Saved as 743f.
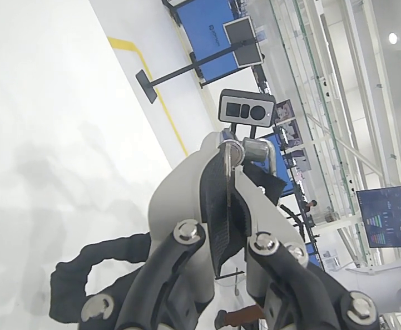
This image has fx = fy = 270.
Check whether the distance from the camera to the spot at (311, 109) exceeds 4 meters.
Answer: yes
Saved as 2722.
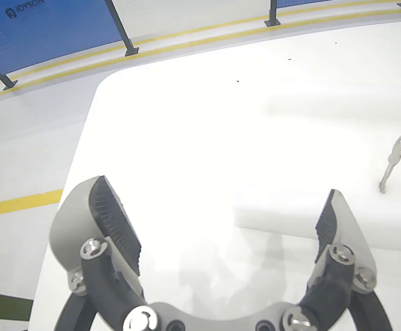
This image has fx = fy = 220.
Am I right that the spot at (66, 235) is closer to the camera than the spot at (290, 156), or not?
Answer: yes
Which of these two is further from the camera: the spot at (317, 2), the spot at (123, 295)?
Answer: spot at (317, 2)
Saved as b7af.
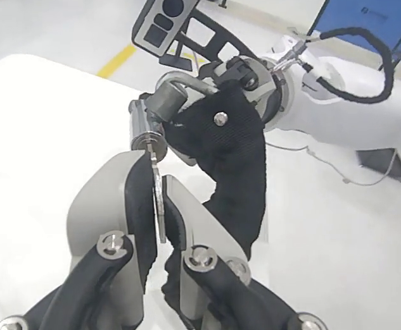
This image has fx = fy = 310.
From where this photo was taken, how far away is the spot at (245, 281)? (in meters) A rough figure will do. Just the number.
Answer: 0.1
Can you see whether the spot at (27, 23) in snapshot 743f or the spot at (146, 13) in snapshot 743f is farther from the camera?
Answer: spot at (146, 13) in snapshot 743f
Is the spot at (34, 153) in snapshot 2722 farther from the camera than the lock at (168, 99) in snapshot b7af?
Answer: yes
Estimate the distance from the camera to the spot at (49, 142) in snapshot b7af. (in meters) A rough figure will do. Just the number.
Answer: 0.5
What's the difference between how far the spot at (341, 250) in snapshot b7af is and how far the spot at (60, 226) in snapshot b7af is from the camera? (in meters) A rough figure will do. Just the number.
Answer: 1.2
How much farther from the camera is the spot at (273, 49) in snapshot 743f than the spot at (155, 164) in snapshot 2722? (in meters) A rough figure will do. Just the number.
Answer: 4.5
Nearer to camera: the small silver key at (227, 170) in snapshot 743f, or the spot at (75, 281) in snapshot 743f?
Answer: small silver key at (227, 170) in snapshot 743f
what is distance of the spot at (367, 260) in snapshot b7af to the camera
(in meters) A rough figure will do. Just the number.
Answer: 1.6
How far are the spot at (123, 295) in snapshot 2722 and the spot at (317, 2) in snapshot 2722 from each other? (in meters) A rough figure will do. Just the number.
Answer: 2.9
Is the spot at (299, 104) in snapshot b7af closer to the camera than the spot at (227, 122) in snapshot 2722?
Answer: no
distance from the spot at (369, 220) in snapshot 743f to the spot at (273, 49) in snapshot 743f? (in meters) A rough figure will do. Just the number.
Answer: 3.3
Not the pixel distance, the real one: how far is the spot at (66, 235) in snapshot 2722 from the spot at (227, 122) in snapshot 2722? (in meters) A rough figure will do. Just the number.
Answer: 0.2
